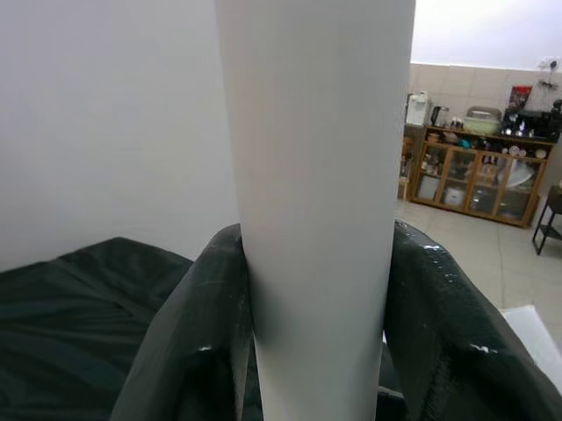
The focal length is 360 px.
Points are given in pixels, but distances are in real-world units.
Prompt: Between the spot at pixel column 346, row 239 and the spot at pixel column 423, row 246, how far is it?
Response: 18 mm

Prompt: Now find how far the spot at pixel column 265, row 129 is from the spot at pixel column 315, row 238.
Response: Somewhere around 22 mm.

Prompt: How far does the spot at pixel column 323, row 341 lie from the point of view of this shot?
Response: Around 75 mm.

